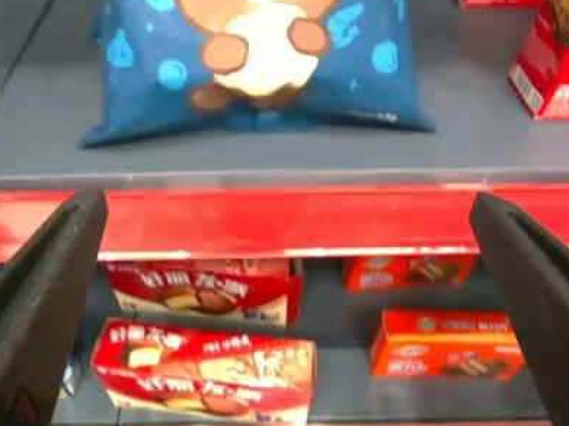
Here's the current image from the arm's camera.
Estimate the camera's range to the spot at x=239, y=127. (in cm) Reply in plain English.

The spot at x=239, y=127 has a depth from the camera of 27.8 cm.

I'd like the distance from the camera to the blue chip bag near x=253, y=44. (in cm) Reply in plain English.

The camera sees the blue chip bag near x=253, y=44 at a depth of 23.2 cm.

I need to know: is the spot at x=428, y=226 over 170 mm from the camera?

yes

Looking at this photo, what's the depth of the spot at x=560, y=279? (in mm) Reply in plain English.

The spot at x=560, y=279 appears at a camera distance of 91 mm.

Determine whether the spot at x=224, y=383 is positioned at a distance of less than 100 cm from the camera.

yes

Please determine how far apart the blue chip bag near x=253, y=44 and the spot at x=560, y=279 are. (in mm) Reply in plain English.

The blue chip bag near x=253, y=44 and the spot at x=560, y=279 are 183 mm apart.

